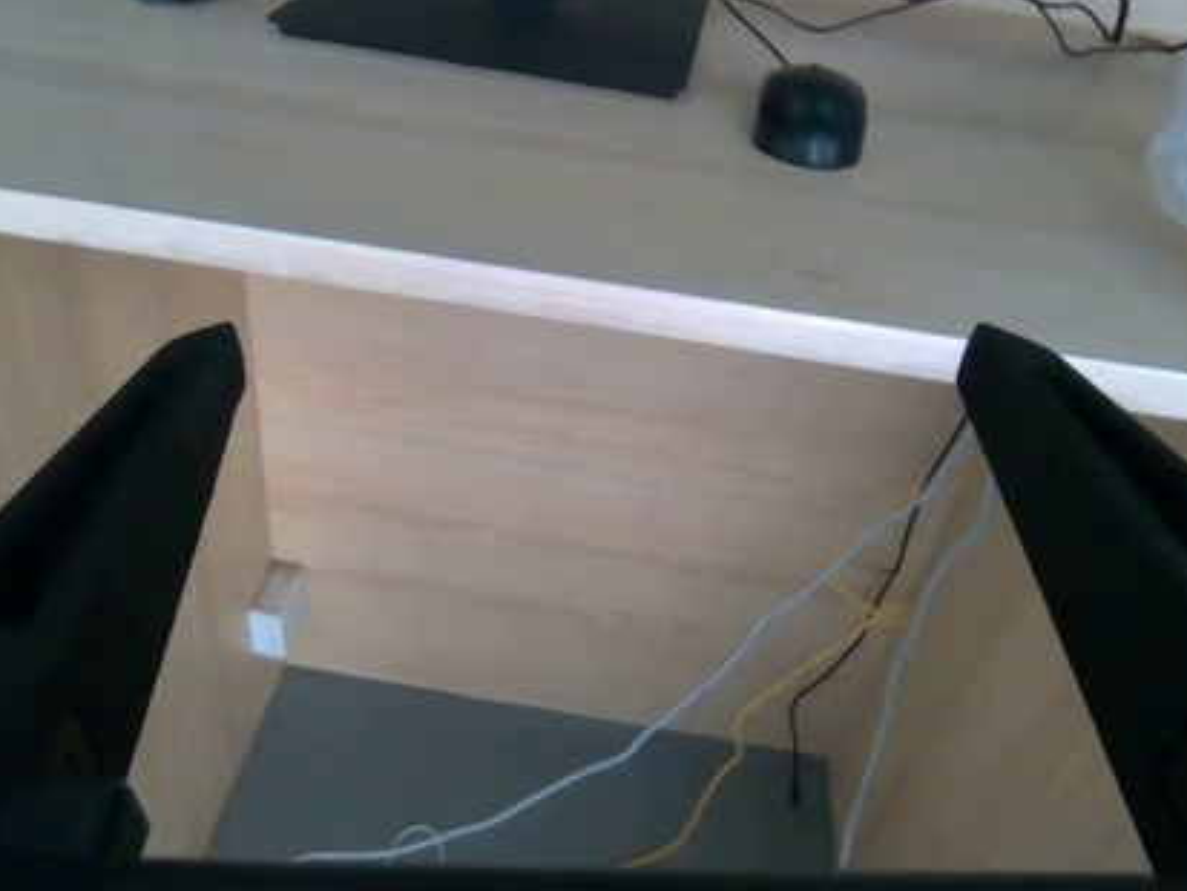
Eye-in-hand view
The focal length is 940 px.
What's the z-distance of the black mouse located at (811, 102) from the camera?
42.0 centimetres
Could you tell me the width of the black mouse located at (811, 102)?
4.8 centimetres
